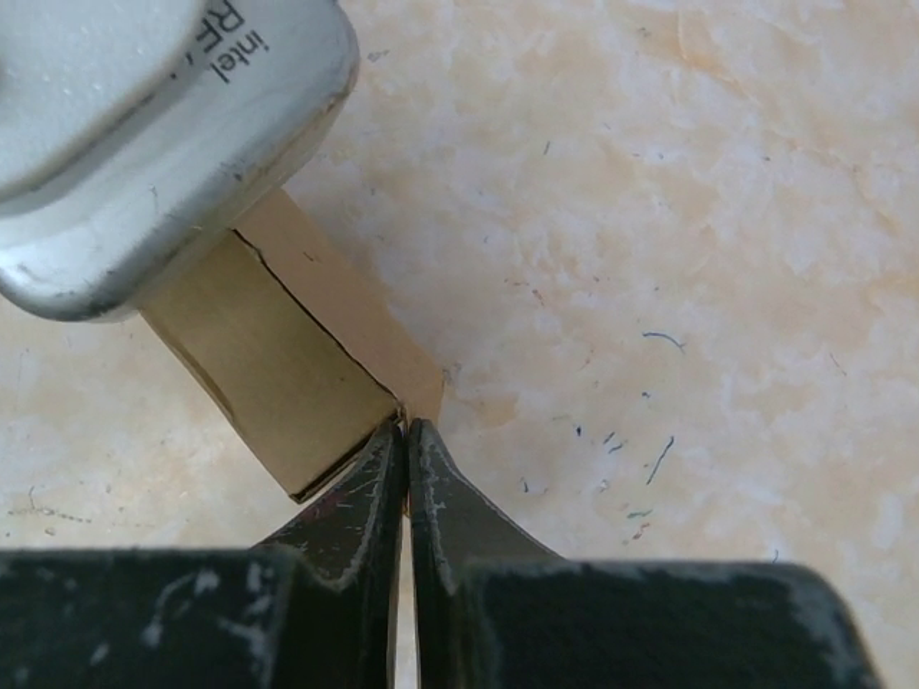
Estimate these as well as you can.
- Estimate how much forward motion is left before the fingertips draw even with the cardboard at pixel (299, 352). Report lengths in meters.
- 0.025 m
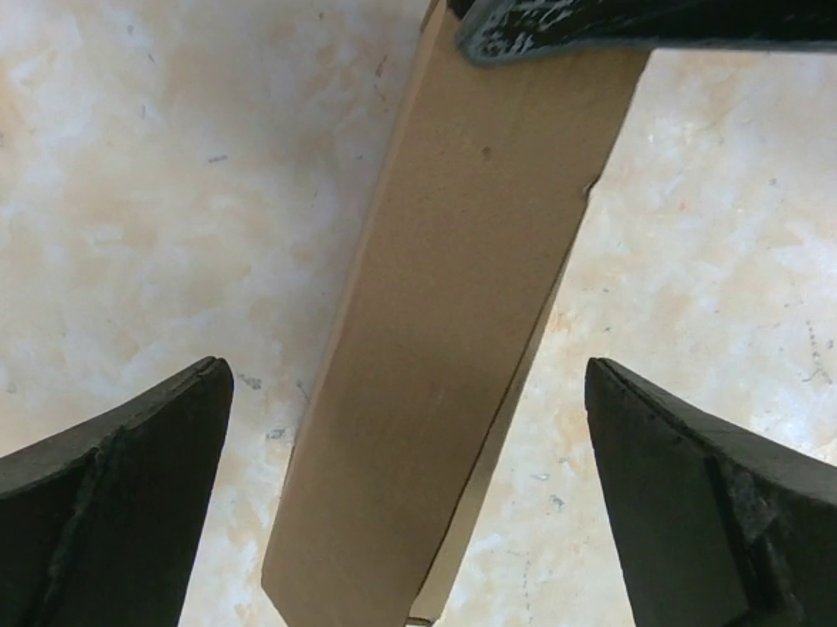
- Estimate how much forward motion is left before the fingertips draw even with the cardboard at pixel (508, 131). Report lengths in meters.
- 0.036 m
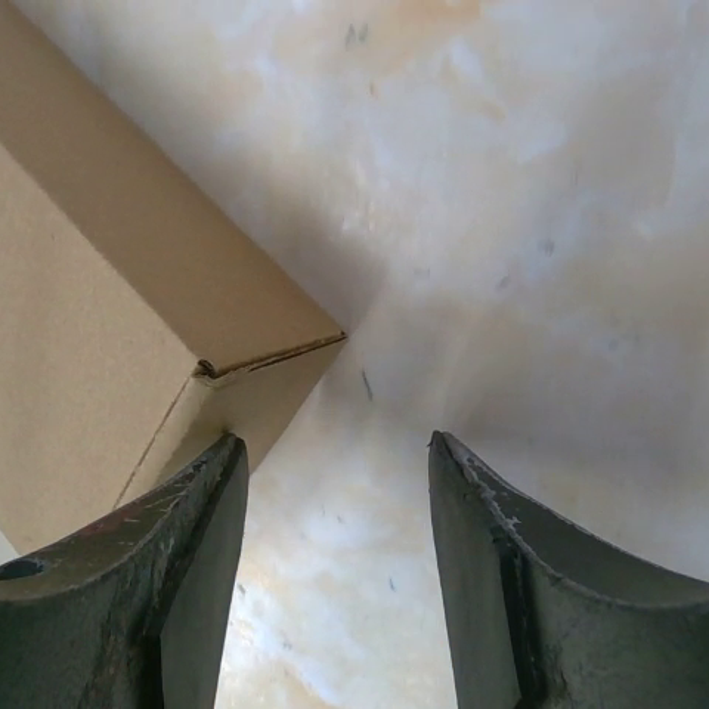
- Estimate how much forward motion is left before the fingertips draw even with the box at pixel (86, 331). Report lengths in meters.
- 0.011 m
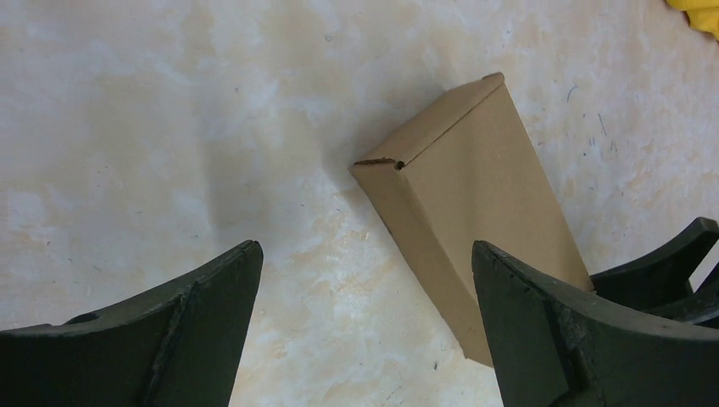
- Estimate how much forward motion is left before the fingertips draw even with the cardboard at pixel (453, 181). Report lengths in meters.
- 0.056 m
